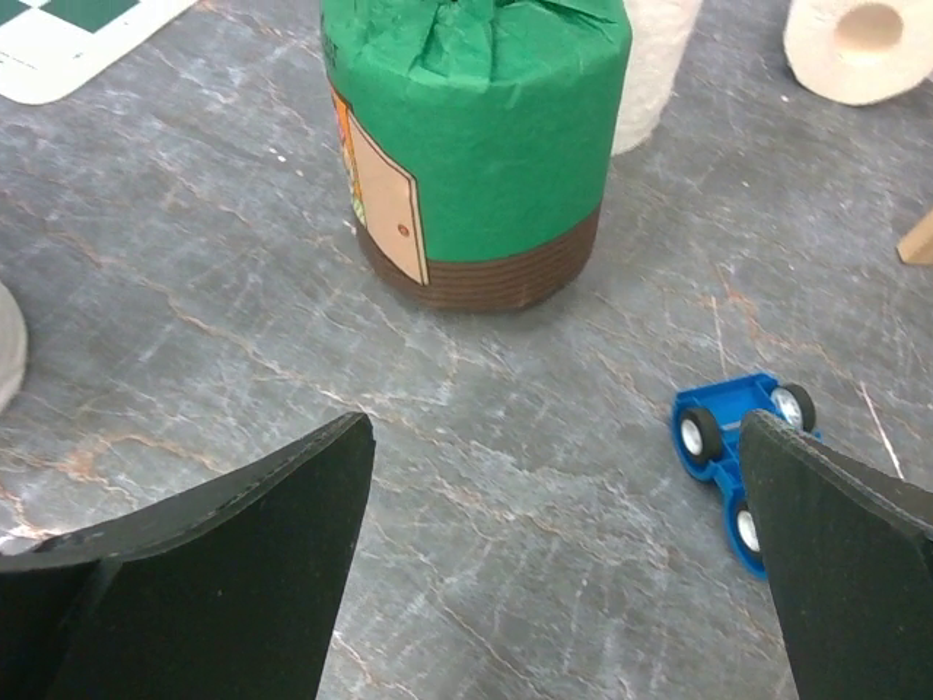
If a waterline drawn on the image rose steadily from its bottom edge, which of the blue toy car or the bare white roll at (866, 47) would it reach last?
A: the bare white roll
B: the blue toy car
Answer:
A
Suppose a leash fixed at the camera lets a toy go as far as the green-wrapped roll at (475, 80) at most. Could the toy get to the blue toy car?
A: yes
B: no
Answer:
B
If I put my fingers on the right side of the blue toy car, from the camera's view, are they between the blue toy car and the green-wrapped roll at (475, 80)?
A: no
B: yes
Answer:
A
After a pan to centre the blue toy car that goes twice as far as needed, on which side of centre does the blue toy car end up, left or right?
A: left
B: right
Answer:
A
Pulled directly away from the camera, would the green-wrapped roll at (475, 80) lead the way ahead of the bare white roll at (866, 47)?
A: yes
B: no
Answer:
B
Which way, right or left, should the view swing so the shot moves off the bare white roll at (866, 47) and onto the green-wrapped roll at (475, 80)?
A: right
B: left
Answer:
B
